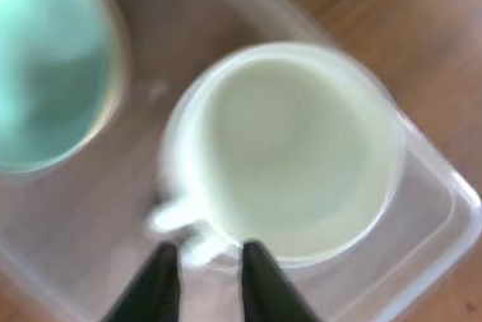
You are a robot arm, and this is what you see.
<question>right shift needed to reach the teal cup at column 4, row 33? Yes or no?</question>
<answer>No.</answer>
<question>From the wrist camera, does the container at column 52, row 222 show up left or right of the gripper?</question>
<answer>Left, judging by the image.</answer>
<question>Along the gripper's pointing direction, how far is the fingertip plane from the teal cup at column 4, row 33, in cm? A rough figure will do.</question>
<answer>Looks like 19cm.</answer>
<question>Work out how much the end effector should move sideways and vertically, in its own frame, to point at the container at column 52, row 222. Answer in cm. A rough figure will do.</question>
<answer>Go 12cm to the left and 14cm down.</answer>
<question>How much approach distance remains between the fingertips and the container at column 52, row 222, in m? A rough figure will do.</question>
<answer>About 0.18m along the axis.</answer>
